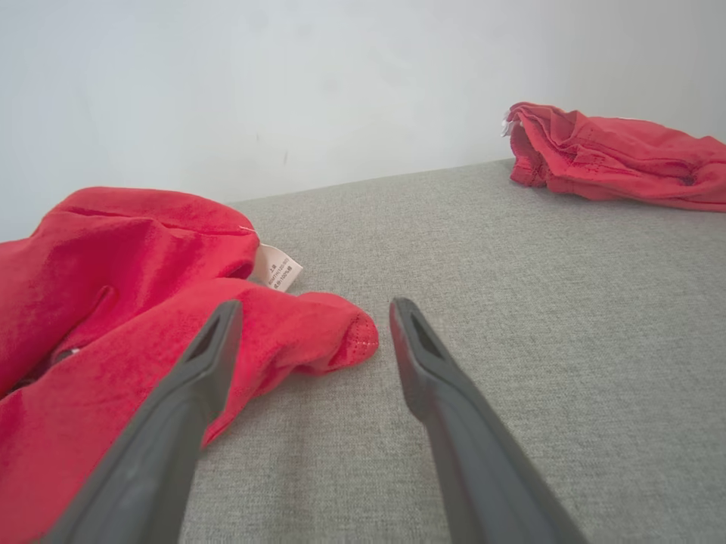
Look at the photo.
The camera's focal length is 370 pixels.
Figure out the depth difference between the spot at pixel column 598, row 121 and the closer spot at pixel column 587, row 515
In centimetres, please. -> Around 16.7cm, I think.
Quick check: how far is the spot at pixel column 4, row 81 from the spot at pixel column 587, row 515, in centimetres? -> 76.7cm or so.
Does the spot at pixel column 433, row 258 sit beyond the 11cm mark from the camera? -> yes
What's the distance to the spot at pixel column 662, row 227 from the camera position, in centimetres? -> Somewhere near 25.3cm.
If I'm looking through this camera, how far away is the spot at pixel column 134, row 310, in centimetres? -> Estimated at 16.8cm.
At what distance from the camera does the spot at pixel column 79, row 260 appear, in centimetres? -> It's about 16.0cm away.
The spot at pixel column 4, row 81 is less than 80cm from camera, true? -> yes
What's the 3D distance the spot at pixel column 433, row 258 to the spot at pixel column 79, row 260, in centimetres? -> roughly 19.8cm
